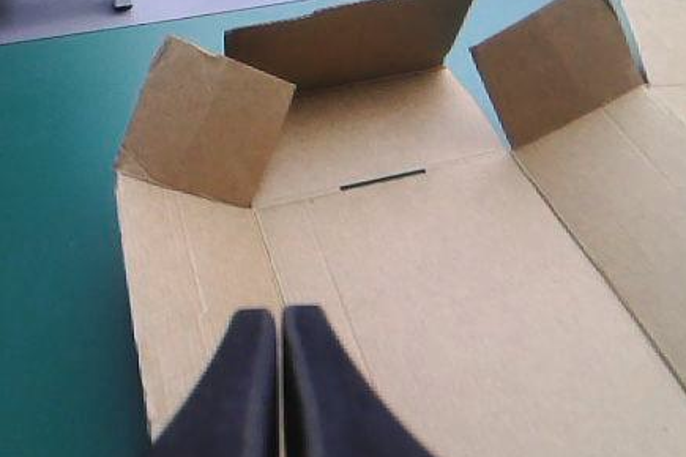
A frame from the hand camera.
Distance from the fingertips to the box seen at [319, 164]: 41 cm.
